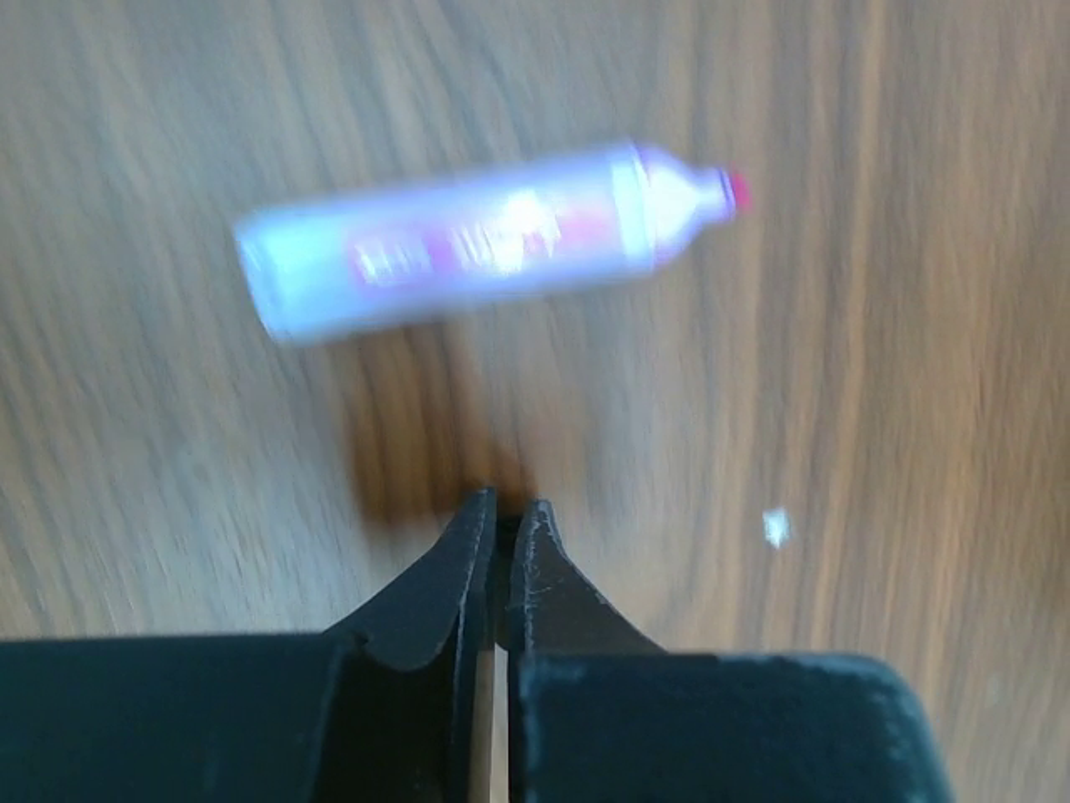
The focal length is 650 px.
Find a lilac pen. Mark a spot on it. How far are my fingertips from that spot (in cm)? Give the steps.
Where the fingertips would meet: at (509, 515), depth: about 14.8 cm
Lilac pen: at (370, 260), depth: about 12.2 cm
Forward = object depth - fingertip depth = 12.2 - 14.8 = -2.6 cm
Right of the fingertips: about -2.5 cm
Down from the fingertips: about -5.2 cm
Straight-line distance = sqrt(forward^2 + right^2 + down^2) = sqrt((-2.6)^2 + (-2.5)^2 + (-5.2)^2) = 6.3 cm
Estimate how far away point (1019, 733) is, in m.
0.217
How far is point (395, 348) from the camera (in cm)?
14.0
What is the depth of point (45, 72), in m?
0.115
